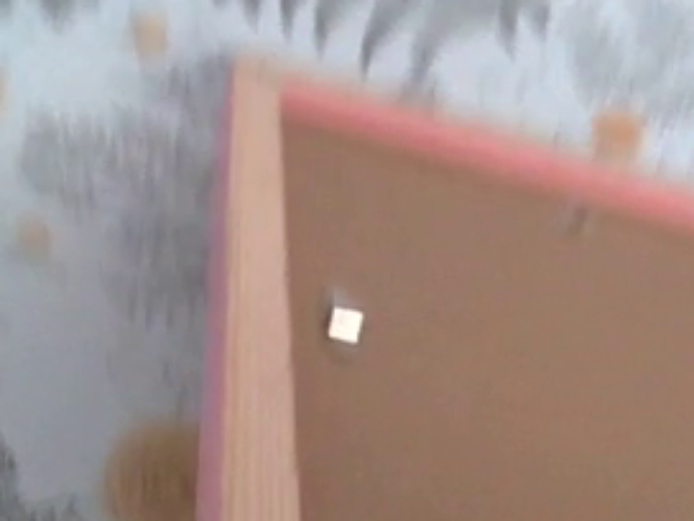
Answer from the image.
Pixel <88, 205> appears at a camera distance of 13.9 in.
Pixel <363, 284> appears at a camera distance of 12.0 in.
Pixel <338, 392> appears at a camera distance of 10.6 in.
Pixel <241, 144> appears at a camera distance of 12.0 in.
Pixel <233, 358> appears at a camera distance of 9.1 in.
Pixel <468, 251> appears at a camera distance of 13.2 in.
